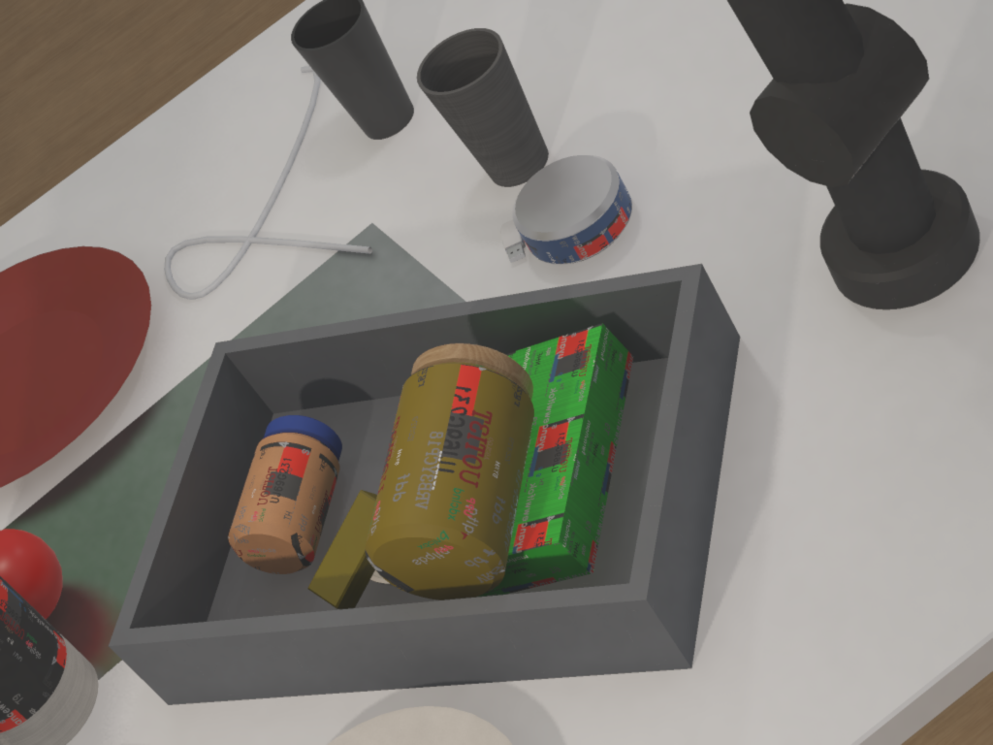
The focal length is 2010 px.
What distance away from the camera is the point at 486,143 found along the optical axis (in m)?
1.526

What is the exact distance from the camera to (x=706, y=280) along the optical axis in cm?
131.2

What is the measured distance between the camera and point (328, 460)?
139.6cm

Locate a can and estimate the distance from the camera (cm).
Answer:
[572,210], 146.2 cm

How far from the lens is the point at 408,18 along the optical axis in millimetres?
1779

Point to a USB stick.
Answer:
(512, 242)

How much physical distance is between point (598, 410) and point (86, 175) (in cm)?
72.8

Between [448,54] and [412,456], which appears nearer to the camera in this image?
[412,456]

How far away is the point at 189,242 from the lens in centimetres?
169.4

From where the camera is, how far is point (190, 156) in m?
1.786

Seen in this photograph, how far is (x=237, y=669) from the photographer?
130.7cm

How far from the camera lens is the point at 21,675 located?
1338 millimetres

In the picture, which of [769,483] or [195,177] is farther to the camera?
[195,177]

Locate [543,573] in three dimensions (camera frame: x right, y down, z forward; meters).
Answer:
(0.029, 0.125, 1.254)

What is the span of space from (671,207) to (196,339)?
15.96 inches

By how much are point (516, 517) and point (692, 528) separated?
11.2 cm

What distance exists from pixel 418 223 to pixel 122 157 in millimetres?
380

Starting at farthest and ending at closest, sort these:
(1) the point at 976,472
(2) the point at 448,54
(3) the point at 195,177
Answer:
1. (3) the point at 195,177
2. (2) the point at 448,54
3. (1) the point at 976,472

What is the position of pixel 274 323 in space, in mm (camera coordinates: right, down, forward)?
(-174, -38, 1582)
